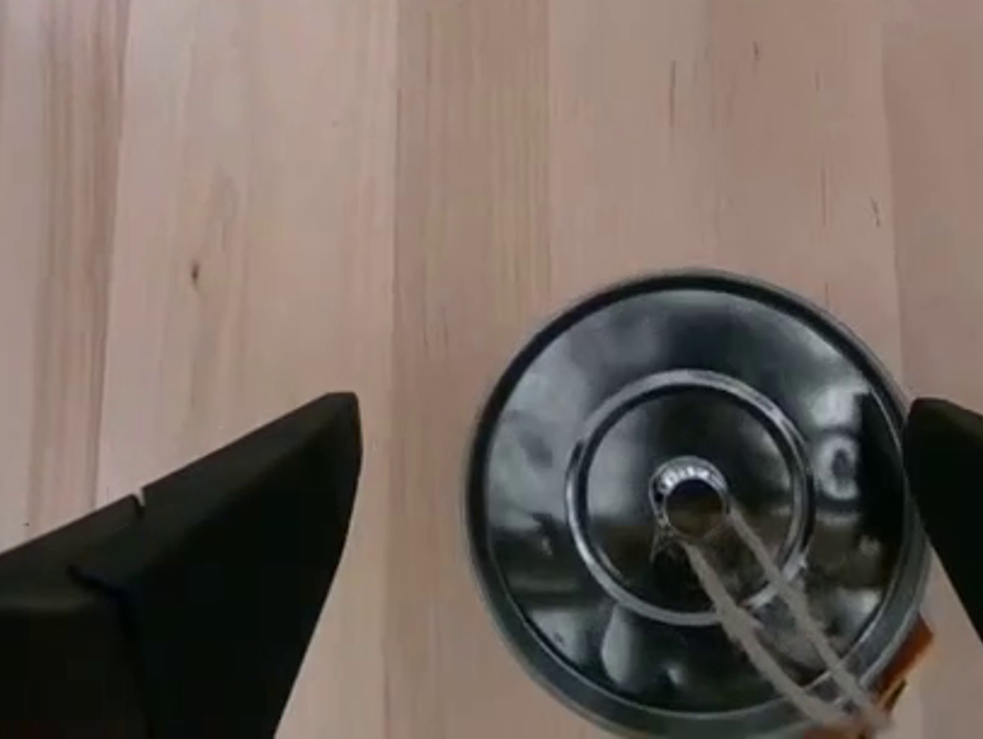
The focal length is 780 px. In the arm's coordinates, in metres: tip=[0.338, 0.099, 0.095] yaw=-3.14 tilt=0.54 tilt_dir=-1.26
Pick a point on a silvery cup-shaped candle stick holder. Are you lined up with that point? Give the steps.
Silvery cup-shaped candle stick holder: at (698, 502)
Spot straight below the gripper: (651, 431)
Offset right in the picture ≈ 0.007 m
Offset up in the picture ≈ -0.011 m
Picture right, in the arm's axes = (cos(yaw), sin(yaw)) = (cos(-3.14), sin(-3.14)) = (-1.000, -0.002)
Picture up, in the arm's axes = (-sin(yaw), cos(yaw)) = (0.002, -1.000)
Move = offset right × picture right + offset up × picture up = 0.007 × (-1.000, -0.002) + (-0.011) × (0.002, -1.000) = (-0.007, 0.011) m
Goal = tip + move = (0.338, 0.099) + (-0.007, 0.011) = (0.331, 0.110) m
Distance to move = √((-0.007)² + 0.011²) = 0.013 m
Lined up (within 0.02 m)? 0.013 < 0.02, so yes
